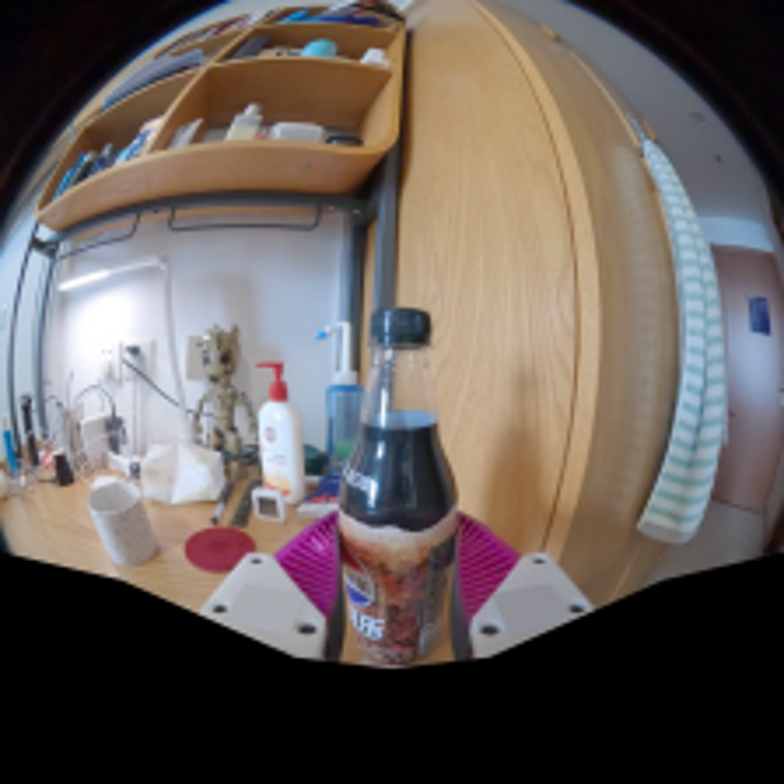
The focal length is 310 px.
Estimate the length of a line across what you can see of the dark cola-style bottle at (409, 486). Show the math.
Physical span ≈ 4.1 cm
Edges: (341, 486), (453, 486)
Span in the image = 453 − 341 = 112 px
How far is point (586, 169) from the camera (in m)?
0.152
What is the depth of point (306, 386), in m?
0.644
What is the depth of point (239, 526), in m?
0.324
